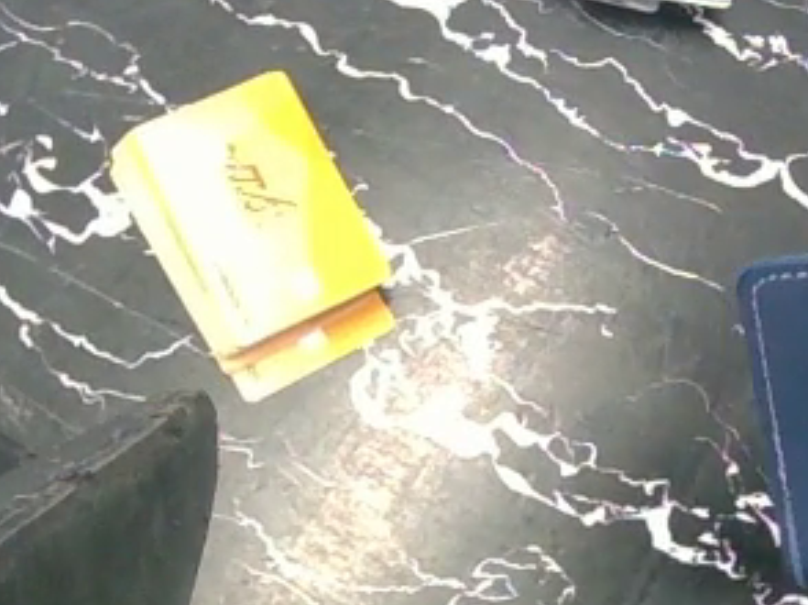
In this image, the depth of the orange-yellow card at <232, 182> is roughly 388 mm.
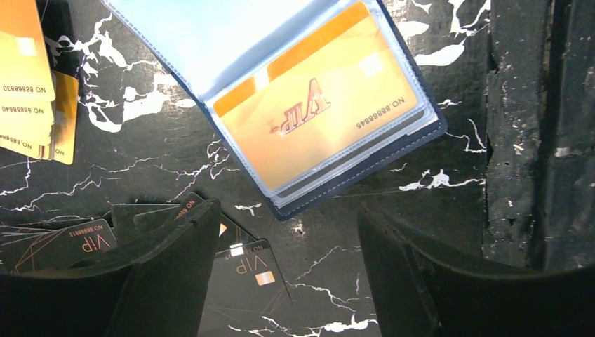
In this image, the depth of the black card marked VIP at <55, 249> is roughly 198 mm.
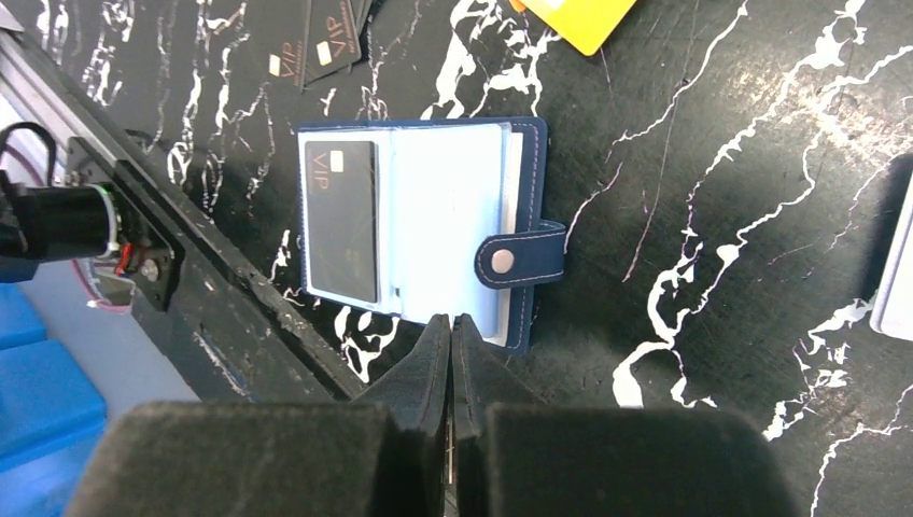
In this image, the depth of the card holder is roughly 218 mm.
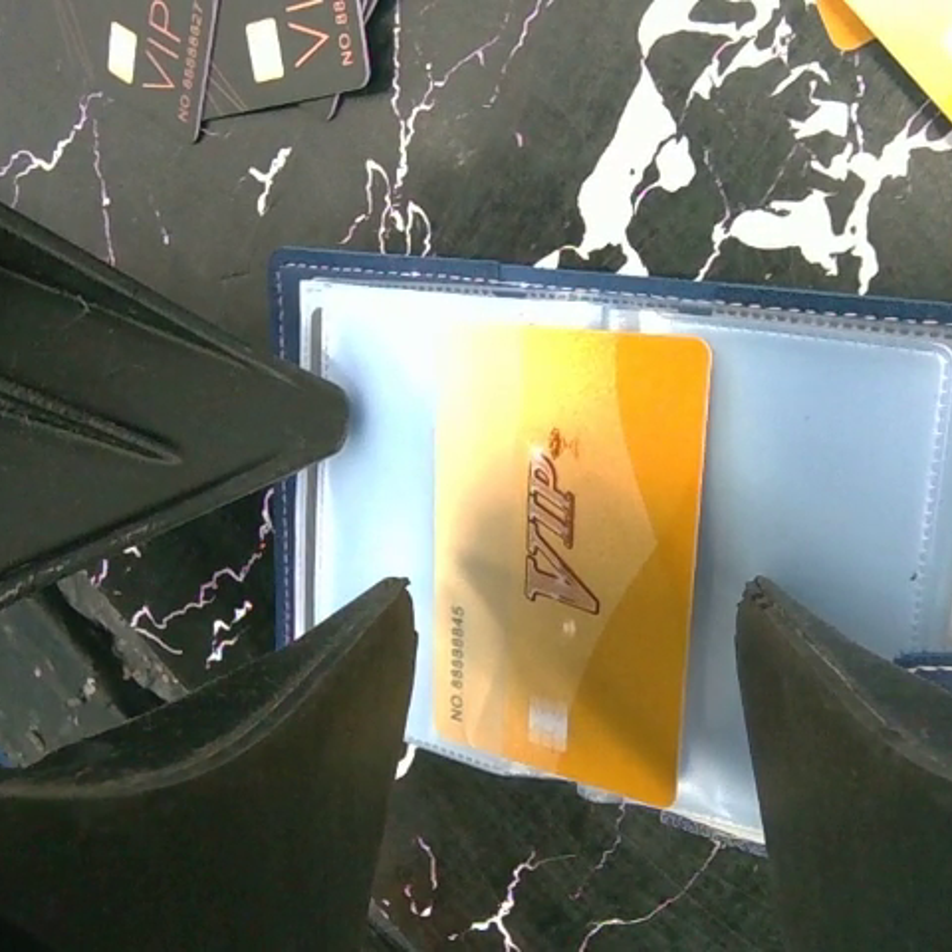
In this image, the depth of the black card marked VIP at <288, 44> is roughly 171 mm.
